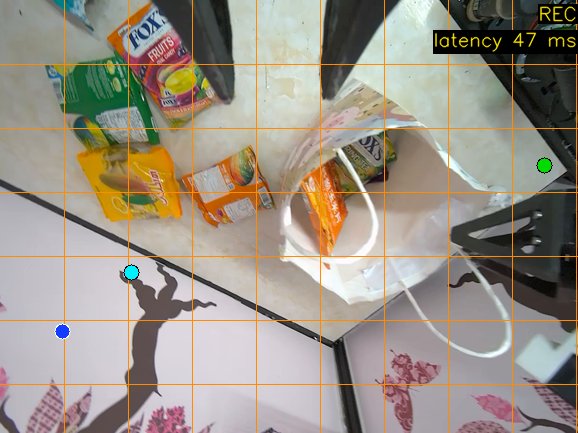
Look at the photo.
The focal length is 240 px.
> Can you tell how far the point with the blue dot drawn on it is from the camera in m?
0.443m
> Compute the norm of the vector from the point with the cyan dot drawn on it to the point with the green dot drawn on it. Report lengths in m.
0.941m
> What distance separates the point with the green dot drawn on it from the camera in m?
0.512m
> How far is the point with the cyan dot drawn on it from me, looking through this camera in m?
0.593m
